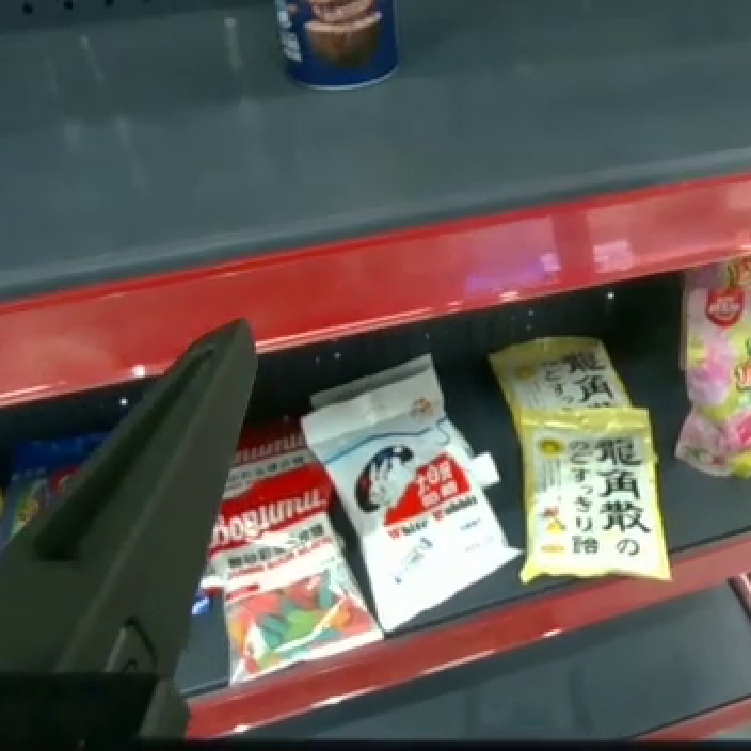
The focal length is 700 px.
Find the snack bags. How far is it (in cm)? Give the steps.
Position in the image: (585, 485)
Edge pixels: (526, 495), (659, 493)
Size in pixels = √((659 - 526)² + (495 - 493)²) = 133 px
Physical size ≈ 12.6 cm
Depth = focal length × physical size / size in pixels = 700 × 12.6 / 133 = 66.3 cm
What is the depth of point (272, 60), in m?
0.42
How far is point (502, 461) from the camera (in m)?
0.71
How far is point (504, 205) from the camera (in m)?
0.30
